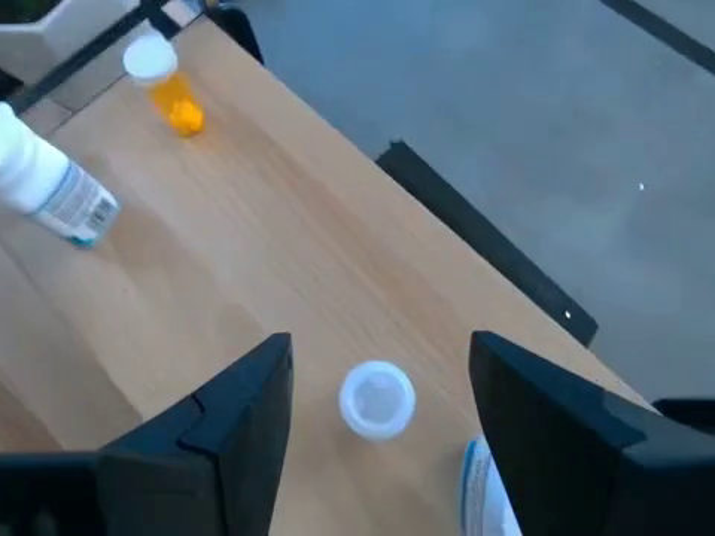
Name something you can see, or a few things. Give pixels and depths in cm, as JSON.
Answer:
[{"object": "small white bottle", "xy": [377, 401], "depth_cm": 19.6}]

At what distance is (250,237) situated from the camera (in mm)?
275

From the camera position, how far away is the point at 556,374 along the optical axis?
0.271 ft

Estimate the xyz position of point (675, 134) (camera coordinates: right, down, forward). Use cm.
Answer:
(91.4, -38.4, 140.0)

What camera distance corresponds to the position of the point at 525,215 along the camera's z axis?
1339mm

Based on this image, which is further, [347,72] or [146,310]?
[347,72]

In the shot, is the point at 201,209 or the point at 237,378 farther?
the point at 201,209

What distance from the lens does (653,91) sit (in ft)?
4.721

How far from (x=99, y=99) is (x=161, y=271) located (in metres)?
0.125

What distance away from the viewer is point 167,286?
268 mm

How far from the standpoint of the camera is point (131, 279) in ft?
0.886

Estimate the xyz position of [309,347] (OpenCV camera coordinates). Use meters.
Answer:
(-0.026, 0.043, 0.258)

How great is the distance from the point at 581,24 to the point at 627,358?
1.020 metres

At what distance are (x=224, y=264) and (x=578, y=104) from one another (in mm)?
1446

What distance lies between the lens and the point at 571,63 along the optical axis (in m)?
1.466

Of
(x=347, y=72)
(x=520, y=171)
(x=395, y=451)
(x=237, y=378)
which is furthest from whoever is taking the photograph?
(x=347, y=72)

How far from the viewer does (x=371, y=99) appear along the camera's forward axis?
144.5cm

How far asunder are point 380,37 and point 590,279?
3.117ft
